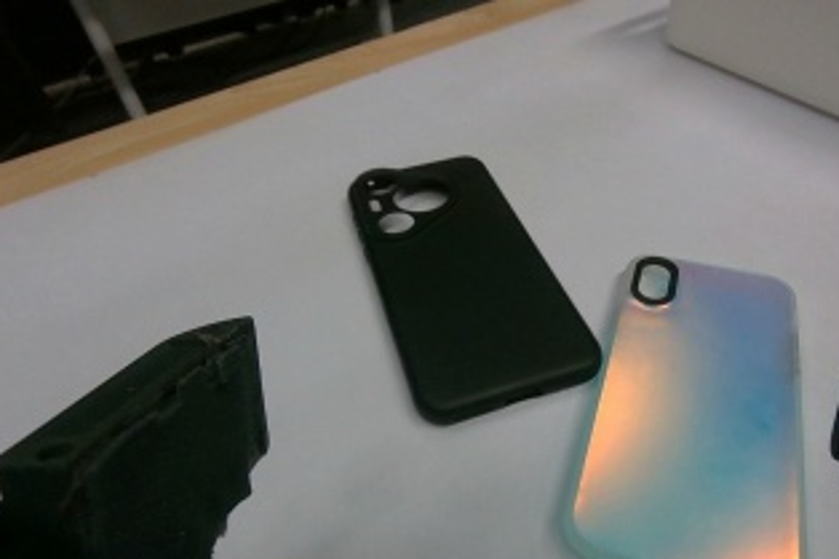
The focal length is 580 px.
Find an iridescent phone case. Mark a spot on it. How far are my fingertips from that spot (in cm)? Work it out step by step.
Where the fingertips would meet: pixel (543, 360), depth ≈ 11.4 cm
Iridescent phone case: pixel (688, 429), depth ≈ 21.5 cm
Ahead = object depth − fingertip depth = 21.5 − 11.4 = 10.1 cm
Right of the fingertips ≈ 6.2 cm
Down from the fingertips ≈ 3.2 cm
Straight-line distance = √(ahead² + right² + down²) = √(10.1² + 6.2² + 3.2²) = 12.3 cm
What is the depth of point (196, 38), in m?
1.85
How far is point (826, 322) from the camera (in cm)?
25.2
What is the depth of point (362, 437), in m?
0.22
